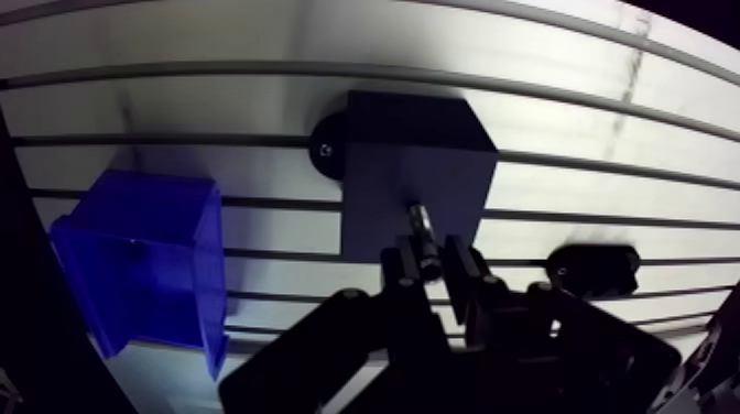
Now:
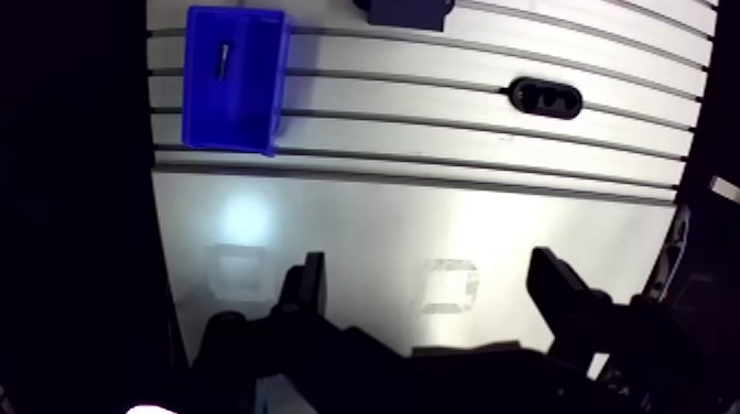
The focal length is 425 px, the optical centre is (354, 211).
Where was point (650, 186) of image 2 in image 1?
[688, 318]
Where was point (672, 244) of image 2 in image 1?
[693, 363]
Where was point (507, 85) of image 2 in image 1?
[545, 257]
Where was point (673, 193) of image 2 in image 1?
[708, 318]
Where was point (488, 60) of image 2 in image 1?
[527, 230]
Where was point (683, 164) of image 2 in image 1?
[728, 292]
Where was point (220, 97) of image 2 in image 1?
[145, 274]
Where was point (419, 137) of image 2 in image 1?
hidden
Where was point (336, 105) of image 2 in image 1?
[301, 289]
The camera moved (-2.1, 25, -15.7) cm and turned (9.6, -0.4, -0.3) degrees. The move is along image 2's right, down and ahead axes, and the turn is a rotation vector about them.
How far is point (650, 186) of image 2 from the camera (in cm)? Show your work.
In image 1: (688, 318)
Lens distortion: too large to triangulate
Depth ≈ 54.2 cm
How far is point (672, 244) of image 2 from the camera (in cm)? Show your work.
In image 1: (693, 363)
Lens distortion: too large to triangulate
Depth ≈ 56.6 cm
